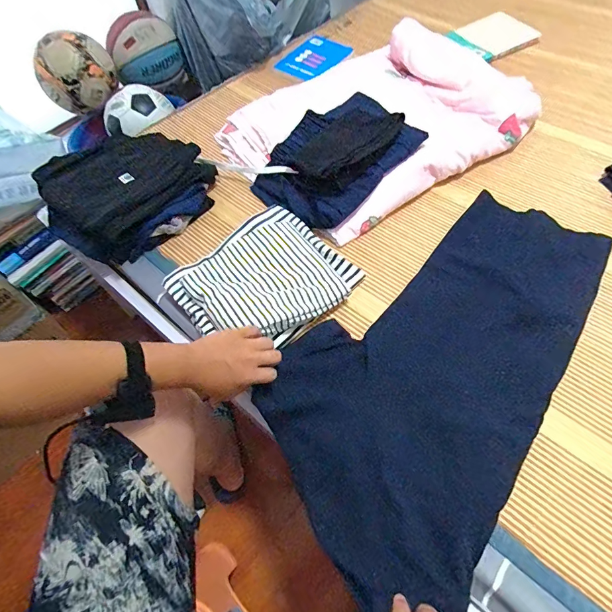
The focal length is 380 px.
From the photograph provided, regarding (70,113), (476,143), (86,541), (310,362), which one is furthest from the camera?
(70,113)

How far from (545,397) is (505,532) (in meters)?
0.189

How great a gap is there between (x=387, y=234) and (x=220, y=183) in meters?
0.370

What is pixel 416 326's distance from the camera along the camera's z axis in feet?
1.992

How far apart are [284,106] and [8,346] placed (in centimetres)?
73.3

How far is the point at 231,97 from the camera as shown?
3.295ft

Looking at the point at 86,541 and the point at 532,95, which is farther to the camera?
the point at 532,95

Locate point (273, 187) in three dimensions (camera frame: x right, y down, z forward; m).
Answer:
(-0.068, -0.245, 0.783)

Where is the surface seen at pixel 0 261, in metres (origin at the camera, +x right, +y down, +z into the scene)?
(-0.828, -0.120, 1.029)

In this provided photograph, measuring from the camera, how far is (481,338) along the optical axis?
59.1 centimetres

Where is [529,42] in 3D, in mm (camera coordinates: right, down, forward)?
(617, -728, 1047)

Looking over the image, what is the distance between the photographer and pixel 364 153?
70.4 cm

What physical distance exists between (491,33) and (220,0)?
2.458 feet

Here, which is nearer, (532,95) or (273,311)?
(273,311)

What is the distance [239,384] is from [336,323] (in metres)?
0.181

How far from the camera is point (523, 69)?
1068 millimetres

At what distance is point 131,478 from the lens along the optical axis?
467 mm

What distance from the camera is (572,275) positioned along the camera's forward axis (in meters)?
0.633

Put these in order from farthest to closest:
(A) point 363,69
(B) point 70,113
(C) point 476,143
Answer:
1. (B) point 70,113
2. (A) point 363,69
3. (C) point 476,143

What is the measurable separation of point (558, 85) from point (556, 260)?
2.254 feet

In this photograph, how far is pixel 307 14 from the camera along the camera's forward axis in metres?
1.151

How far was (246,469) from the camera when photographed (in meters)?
0.892

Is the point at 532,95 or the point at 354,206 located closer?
the point at 354,206
